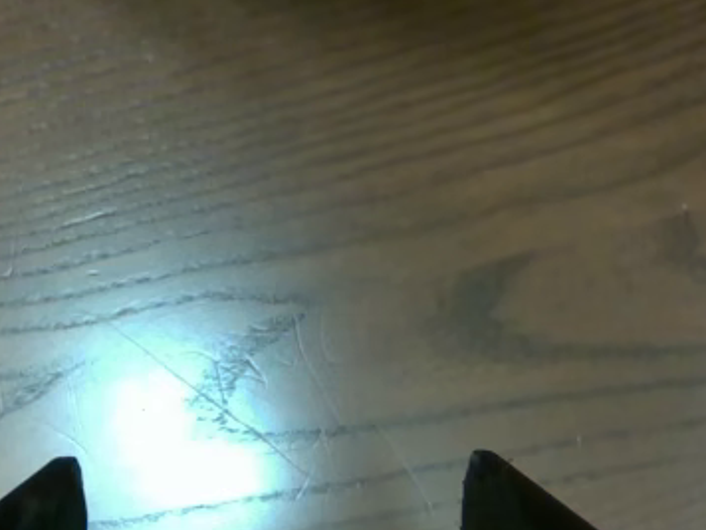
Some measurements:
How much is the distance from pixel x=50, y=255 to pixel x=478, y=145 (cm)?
14.0cm

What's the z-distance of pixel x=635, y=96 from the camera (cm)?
21.7cm

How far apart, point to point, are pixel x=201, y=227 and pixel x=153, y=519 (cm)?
11.0cm

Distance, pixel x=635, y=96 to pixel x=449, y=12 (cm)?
6.7cm

